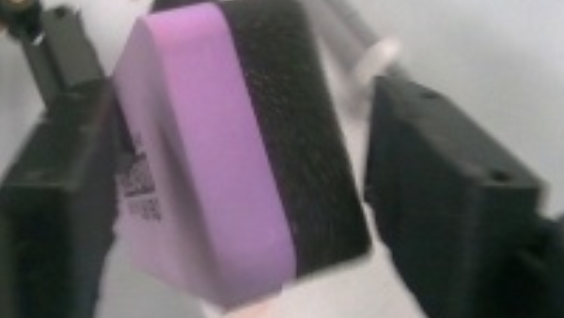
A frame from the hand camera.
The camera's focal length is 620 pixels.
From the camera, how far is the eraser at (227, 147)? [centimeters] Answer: It's roughly 9 centimetres from the lens.
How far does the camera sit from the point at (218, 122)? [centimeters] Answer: Close to 9 centimetres.
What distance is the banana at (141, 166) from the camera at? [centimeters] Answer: There isn't a banana in this view.
